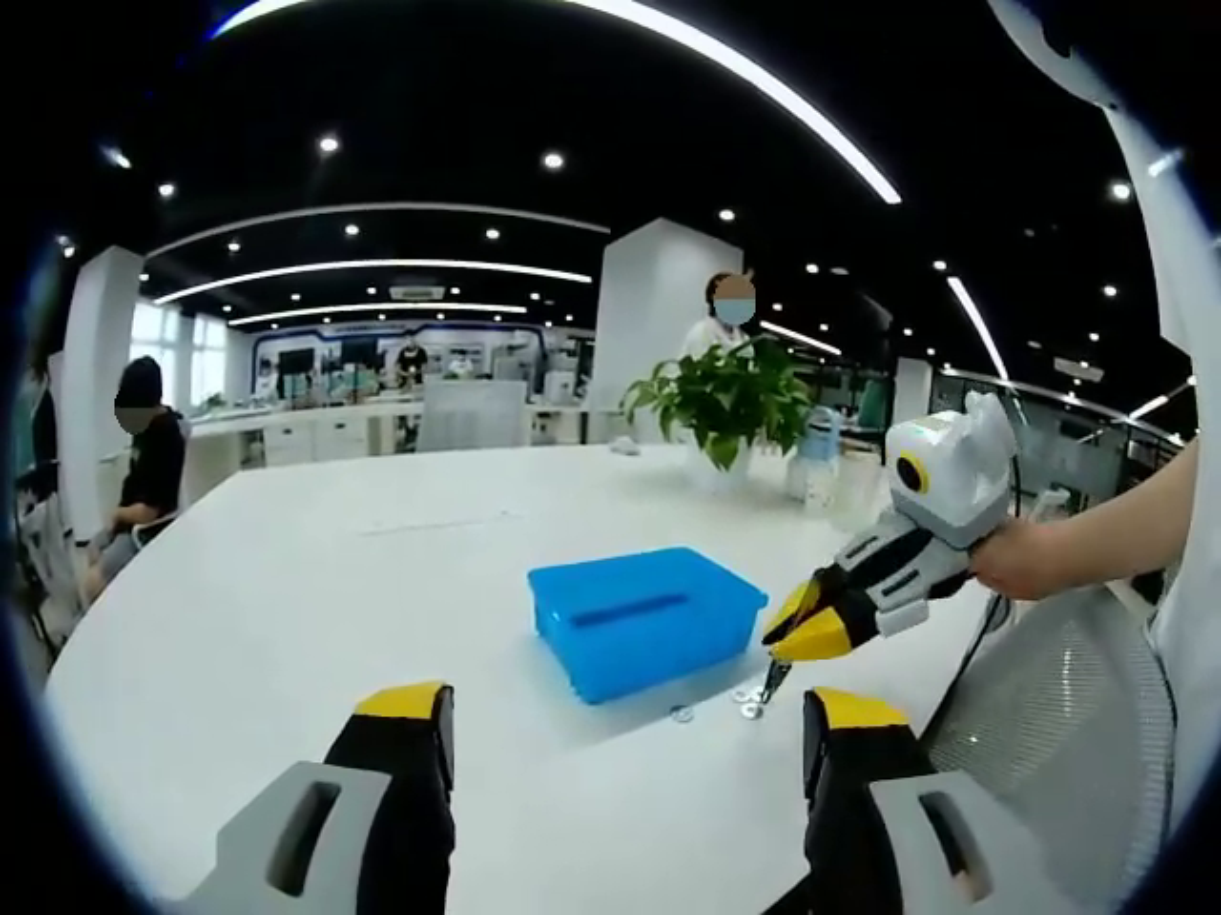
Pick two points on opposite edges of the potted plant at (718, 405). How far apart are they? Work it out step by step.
Real span ≈ 23.2 cm
Opposite edges: (689, 357), (749, 455)
Apparent span = √((749 − 689)² + (455 − 357)²) = 115 px
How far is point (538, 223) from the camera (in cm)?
325.6
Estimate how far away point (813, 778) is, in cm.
7.1
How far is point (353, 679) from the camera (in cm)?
22.7
